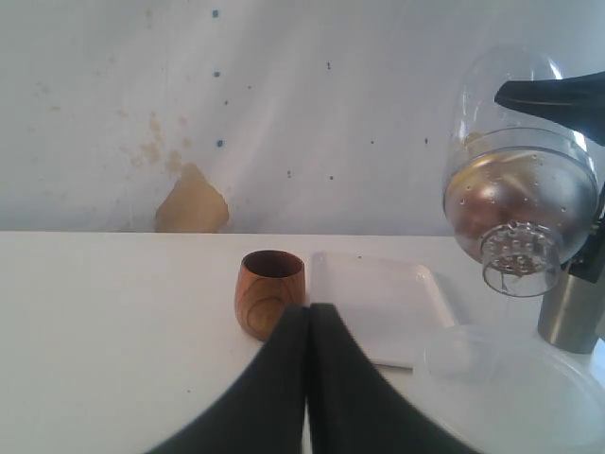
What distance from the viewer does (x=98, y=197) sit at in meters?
0.60

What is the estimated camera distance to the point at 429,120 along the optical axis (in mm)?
639

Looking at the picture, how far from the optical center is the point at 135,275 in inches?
19.88

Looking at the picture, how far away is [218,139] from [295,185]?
4.79 inches

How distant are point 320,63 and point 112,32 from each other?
24.7 centimetres

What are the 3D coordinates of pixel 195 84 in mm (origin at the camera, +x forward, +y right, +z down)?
(572, -131, -149)

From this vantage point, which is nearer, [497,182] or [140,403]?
[497,182]

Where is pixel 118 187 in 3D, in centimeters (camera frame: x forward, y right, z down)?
(60.3, -23.6, -2.4)

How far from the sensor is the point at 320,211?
664 millimetres

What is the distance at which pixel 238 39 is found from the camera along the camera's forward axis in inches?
22.12

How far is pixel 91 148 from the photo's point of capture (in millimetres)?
579

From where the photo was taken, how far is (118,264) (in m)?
0.53

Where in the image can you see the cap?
(515,251)

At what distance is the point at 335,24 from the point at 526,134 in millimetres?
343

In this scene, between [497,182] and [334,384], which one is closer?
[334,384]

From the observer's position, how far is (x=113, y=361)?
1.220 feet

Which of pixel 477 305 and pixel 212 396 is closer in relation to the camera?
pixel 212 396

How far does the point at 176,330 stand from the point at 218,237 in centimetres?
21.6
